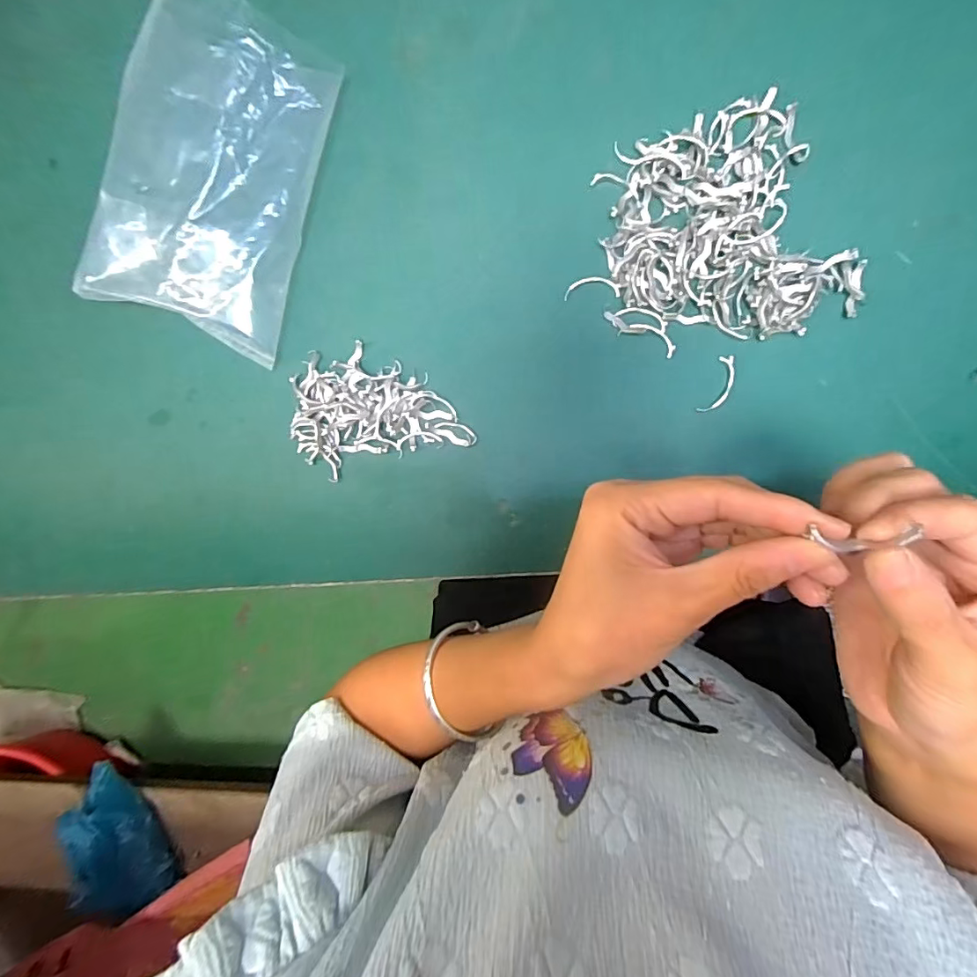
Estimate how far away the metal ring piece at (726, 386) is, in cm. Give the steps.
Edges: (731, 355), (708, 412)
Actual size ~ 3.8 cm
Size in pixels = sqrt((731 - 708)**2 + (412 - 355)**2) = 61 px
Focal length ~ 500 px
Depth = focal length * actual size / size in pixels = 500 * 3.8 / 61 = 31.1 cm
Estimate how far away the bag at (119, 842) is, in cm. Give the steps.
Edges: (92, 767), (164, 893)
Actual size ~ 26.8 cm
Size in pixels = sqrt((164 - 92)**2 + (893 - 767)**2) = 145 px
Depth = focal length * actual size / size in pixels = 500 * 26.8 / 145 = 92.4 cm
